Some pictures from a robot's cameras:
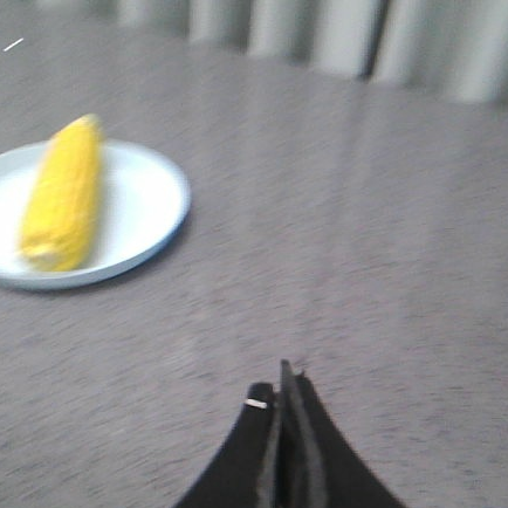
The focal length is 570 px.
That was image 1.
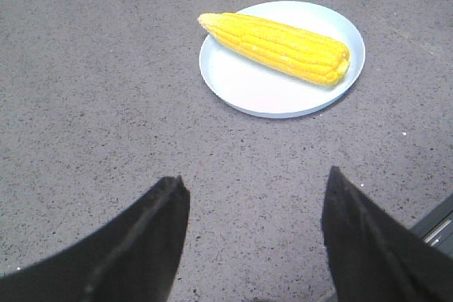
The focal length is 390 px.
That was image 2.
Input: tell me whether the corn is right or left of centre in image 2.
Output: Right
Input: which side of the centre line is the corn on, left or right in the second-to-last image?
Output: Left
